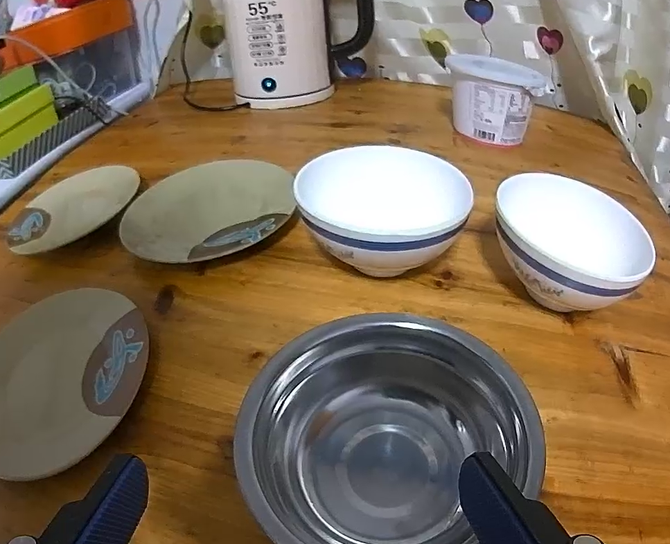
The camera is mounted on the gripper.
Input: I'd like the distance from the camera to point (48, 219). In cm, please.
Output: 36.5
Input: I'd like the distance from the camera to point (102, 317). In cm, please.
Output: 25.7
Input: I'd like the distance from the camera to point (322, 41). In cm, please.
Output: 52.5
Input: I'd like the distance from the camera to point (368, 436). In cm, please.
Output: 19.7
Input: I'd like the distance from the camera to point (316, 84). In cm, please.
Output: 55.6
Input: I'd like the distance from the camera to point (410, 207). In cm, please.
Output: 29.7
